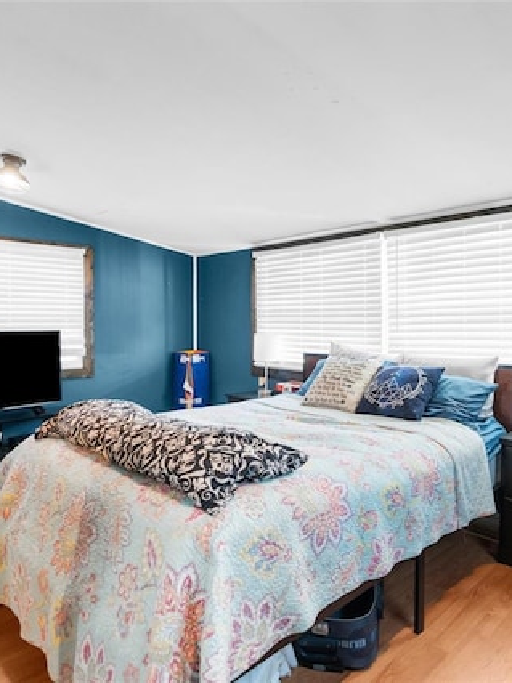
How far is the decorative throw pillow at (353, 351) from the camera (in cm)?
364.6
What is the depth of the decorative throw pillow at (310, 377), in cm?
362.9
